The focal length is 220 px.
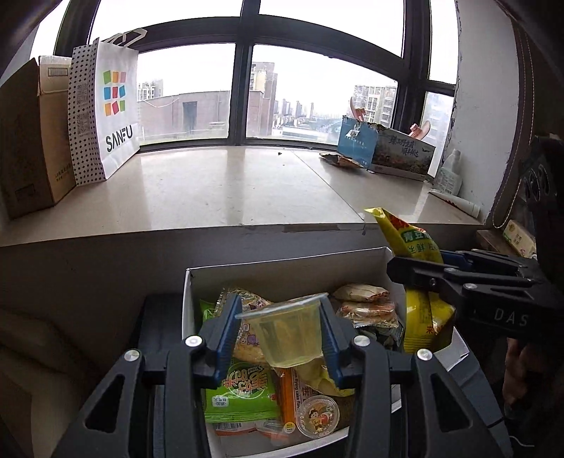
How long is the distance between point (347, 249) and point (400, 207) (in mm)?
189

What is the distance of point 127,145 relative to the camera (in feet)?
1.714

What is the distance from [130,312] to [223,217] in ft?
0.901

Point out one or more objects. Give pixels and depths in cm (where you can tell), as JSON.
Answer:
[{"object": "clear jelly cup", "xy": [287, 335]}, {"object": "cardboard box", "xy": [32, 148]}, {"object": "white SANFU paper bag", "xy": [106, 113]}, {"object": "printed carton", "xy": [388, 148], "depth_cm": 58.2}, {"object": "wide stone windowsill", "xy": [229, 187], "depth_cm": 39.9}, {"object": "white snack box", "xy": [282, 270], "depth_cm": 26.8}]

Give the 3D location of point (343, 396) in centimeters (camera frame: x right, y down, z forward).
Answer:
(6.7, 15.9, 17.7)

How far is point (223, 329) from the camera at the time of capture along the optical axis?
8.5cm

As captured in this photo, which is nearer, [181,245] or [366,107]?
[181,245]

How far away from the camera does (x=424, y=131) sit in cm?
59.5

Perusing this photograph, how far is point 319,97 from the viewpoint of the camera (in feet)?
2.295

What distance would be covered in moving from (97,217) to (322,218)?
0.386 metres

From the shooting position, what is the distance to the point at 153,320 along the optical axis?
29.3 centimetres

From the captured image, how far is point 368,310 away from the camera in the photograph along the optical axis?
0.246 m

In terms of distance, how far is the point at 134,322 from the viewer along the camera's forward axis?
0.360m

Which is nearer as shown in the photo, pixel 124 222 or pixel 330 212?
pixel 124 222

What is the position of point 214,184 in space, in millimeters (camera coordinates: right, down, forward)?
(-127, -120, 408)

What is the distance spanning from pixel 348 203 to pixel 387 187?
0.710 feet

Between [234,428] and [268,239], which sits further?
[268,239]

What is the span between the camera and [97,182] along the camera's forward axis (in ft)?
1.311
